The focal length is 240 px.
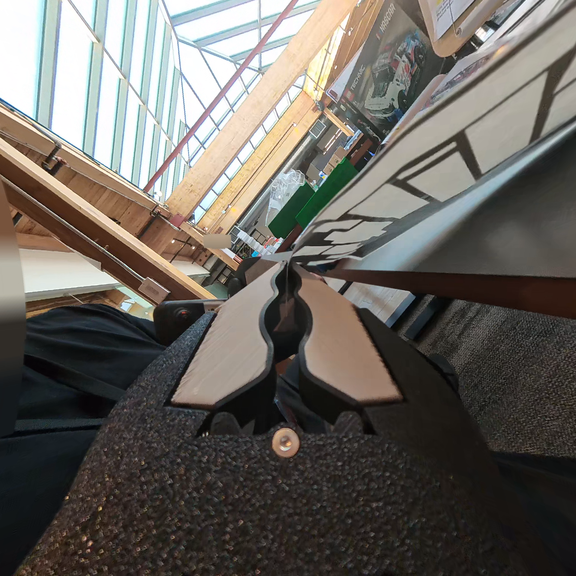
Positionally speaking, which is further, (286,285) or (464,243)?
(464,243)

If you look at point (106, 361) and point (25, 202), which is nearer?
point (106, 361)

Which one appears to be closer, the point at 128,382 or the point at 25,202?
the point at 128,382

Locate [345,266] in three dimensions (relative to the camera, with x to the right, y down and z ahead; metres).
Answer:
(0.083, -0.030, 0.346)

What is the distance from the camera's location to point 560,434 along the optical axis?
0.559 m

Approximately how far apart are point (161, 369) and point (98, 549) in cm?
3.9

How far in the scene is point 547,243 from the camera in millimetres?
112

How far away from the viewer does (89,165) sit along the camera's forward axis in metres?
2.964

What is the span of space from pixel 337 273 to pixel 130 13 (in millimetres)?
7207

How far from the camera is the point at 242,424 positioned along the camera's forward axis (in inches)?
2.83

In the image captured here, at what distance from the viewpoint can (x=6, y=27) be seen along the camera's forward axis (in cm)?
271.5

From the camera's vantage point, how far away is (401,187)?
106 mm

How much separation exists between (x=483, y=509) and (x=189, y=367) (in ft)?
0.243

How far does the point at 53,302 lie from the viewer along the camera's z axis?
2.987 metres

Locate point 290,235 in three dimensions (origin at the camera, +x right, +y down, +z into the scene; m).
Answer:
(0.011, -0.248, 1.130)

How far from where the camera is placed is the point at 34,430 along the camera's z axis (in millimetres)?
224

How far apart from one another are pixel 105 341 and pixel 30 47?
5032 millimetres
